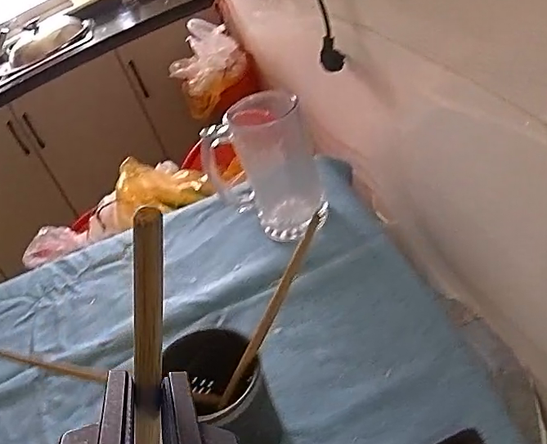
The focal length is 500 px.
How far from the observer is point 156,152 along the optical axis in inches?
62.98

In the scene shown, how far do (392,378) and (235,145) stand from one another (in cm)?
28.3

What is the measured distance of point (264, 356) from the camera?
457 mm

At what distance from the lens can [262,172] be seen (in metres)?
0.54

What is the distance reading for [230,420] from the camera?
31.2 centimetres

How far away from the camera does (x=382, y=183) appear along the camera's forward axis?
0.82 metres

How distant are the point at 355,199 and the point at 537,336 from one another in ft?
0.89

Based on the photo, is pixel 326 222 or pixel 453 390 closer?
pixel 453 390

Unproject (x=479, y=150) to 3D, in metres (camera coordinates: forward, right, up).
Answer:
(0.490, 0.219, 0.075)

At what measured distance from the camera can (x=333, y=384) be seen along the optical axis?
0.42 meters

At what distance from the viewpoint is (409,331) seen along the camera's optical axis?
1.445 ft

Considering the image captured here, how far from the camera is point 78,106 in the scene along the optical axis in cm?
143.1

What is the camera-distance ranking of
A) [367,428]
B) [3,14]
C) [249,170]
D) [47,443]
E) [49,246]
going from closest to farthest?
[367,428], [47,443], [249,170], [49,246], [3,14]

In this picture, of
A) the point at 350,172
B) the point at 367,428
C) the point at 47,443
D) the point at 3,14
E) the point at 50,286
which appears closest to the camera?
the point at 367,428

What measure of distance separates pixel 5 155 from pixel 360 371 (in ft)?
4.60

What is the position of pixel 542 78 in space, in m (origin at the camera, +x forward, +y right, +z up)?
(0.347, 0.220, 0.113)

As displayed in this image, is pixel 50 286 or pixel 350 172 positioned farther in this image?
pixel 350 172

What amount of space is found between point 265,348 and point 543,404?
1.144 ft

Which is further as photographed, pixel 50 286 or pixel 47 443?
pixel 50 286

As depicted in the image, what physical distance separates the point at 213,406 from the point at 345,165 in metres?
0.48

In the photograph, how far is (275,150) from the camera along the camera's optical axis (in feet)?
1.69

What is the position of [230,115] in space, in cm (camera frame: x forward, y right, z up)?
(53.1, -4.3, 11.4)

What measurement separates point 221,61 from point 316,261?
87.0 cm
